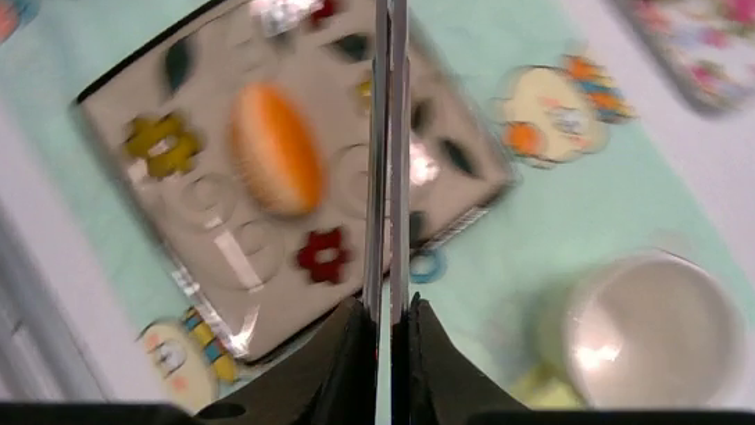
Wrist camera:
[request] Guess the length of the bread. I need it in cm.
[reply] 8.1 cm
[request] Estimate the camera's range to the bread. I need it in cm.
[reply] 30.8 cm
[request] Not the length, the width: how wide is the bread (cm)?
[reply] 4.7 cm
